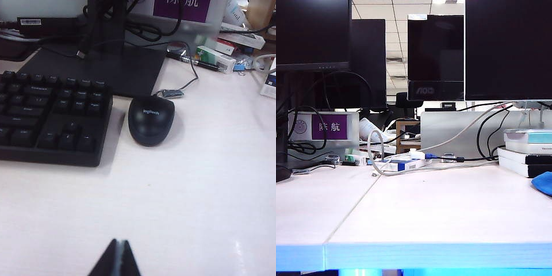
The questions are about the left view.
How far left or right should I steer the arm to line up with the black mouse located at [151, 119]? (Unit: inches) 0.6 in to the right
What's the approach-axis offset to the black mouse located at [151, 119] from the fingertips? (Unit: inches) ~9.1 in
